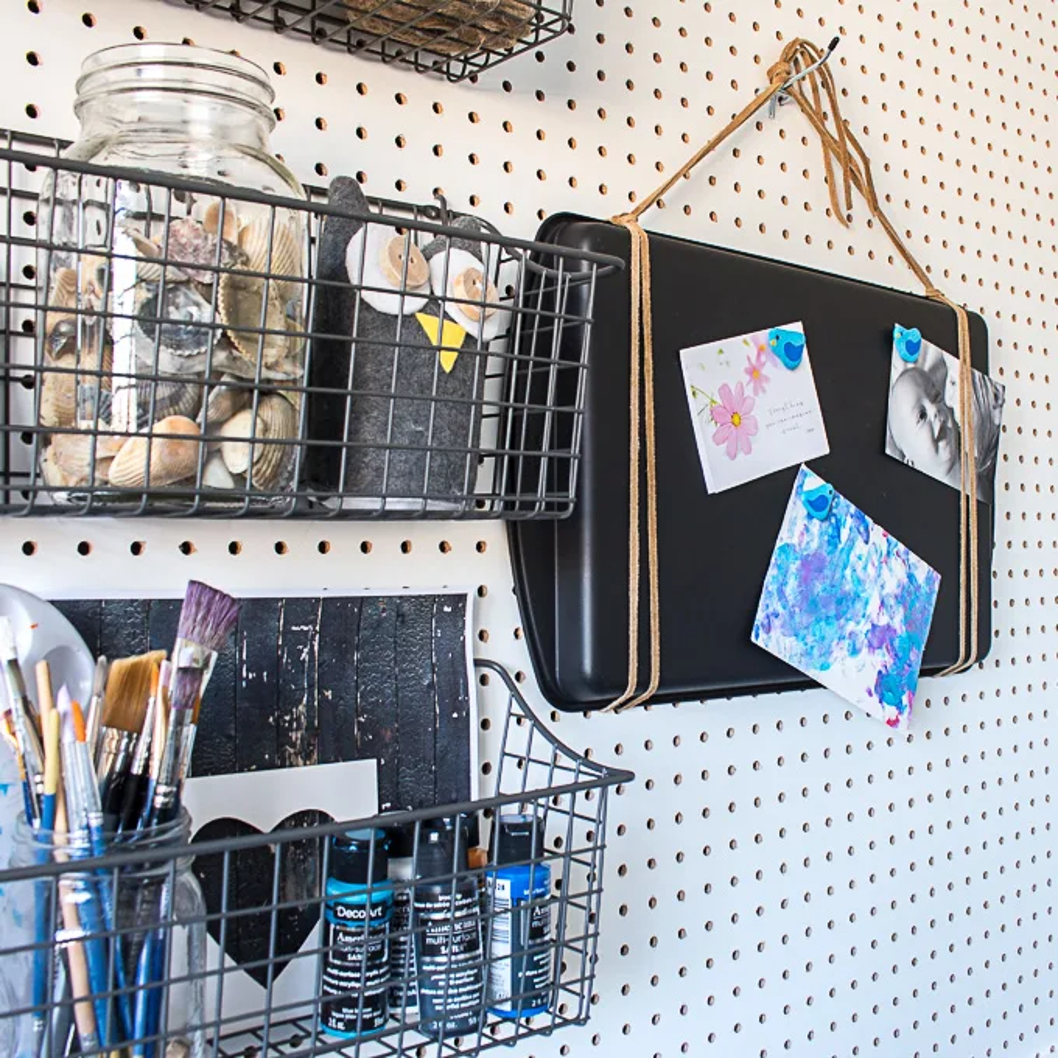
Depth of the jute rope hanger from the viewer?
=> 52.8 inches
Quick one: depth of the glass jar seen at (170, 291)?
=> 31.8 inches
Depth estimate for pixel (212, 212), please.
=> 32.5 inches
